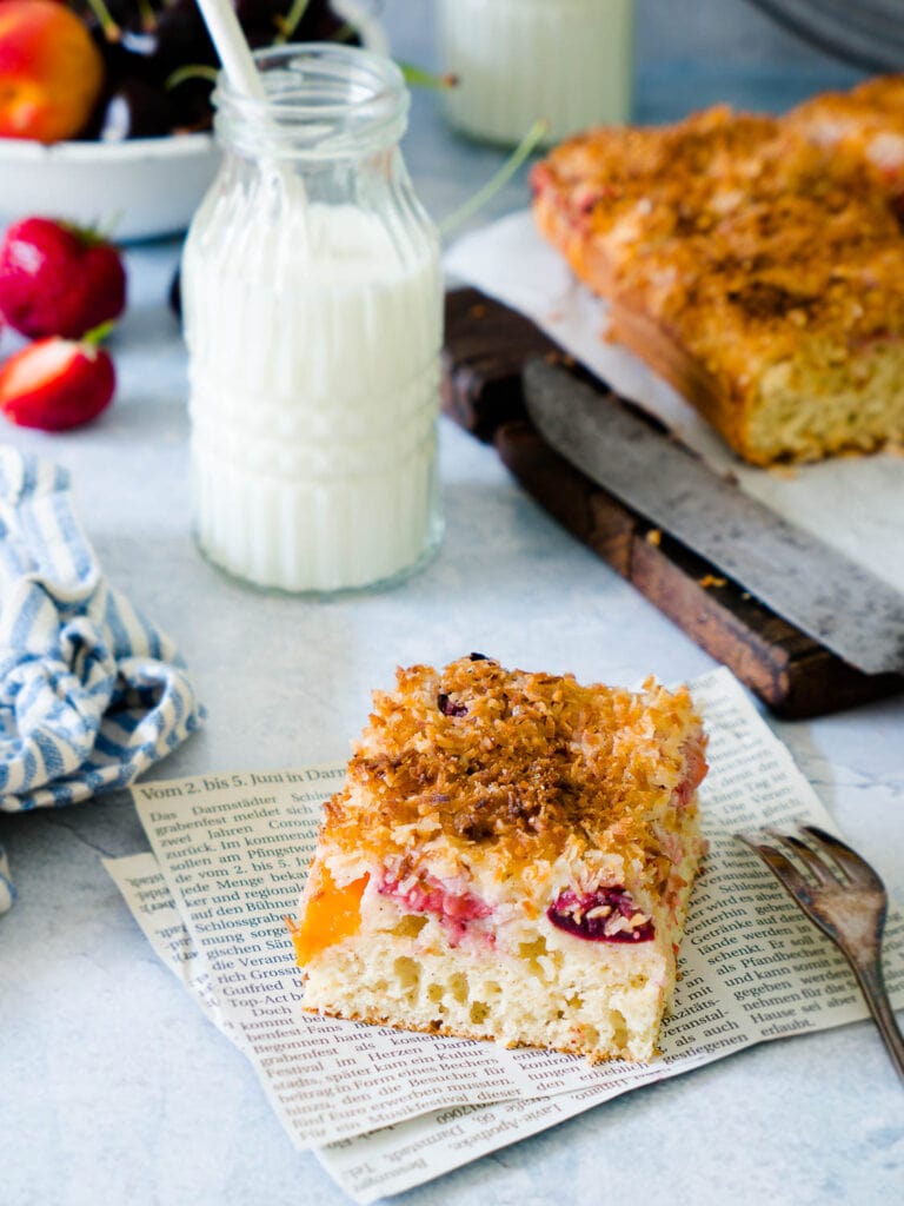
Judge whether the milk bottle neck lies more than 400mm away from the camera. Return a boolean. True
How far away does the dark cherry near (x=596, y=926) sit from the point where this was shot (millimetres)? Number only. 476
If you measured straight from the dark cherry near (x=596, y=926) to the glass milk bottle near (x=312, y=333) with a ruler, what would you get (millimetres)? Number only. 186
Find the depth of the slice of cake near (x=507, y=860). Answer in millimetres. Number only. 476
How much distance separates the camera from the glass milk bottle near (x=312, y=333) (millimetres)? Number only. 592
